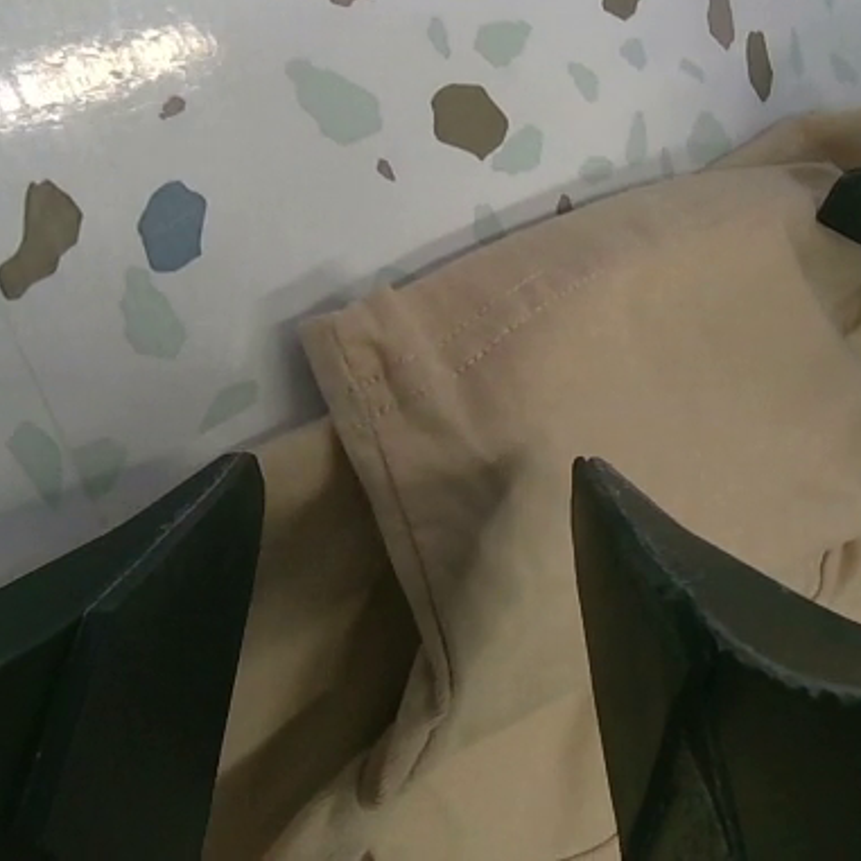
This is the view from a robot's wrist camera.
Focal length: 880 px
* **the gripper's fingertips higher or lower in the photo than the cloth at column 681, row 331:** Lower.
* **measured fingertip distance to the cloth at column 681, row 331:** 7.6 centimeters.
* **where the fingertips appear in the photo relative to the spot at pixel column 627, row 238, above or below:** Below.
